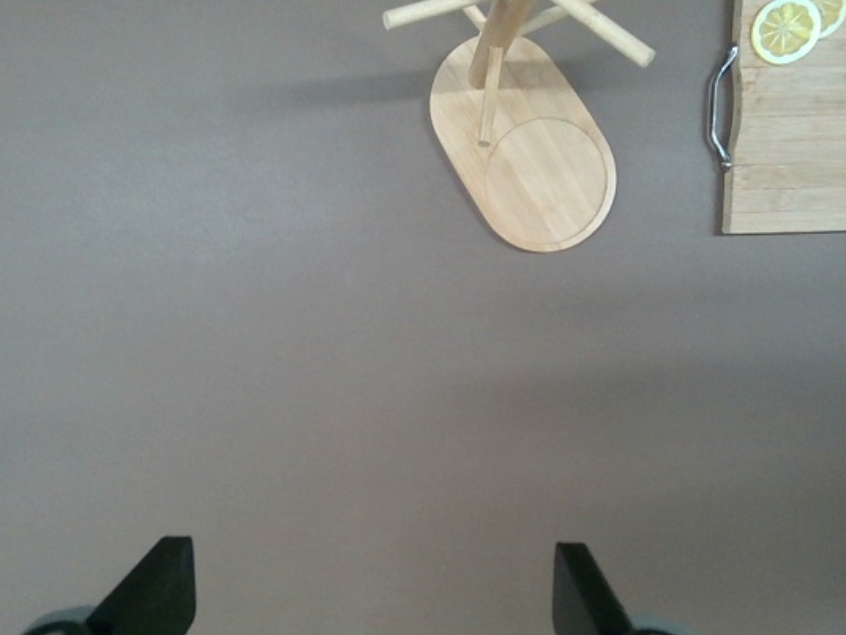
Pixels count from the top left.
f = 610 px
Q1. For the fingers to point straight at the pale dowel at (452, 2), how much horizontal and vertical travel is needed? In centimetres, please.
A1. right: 3.2 centimeters, up: 24.2 centimeters

Q2. Please estimate how far the pale dowel at (452, 2) lies ahead of the gripper tips along its pointing axis. In centimetres, please.
A2. 20.8 centimeters

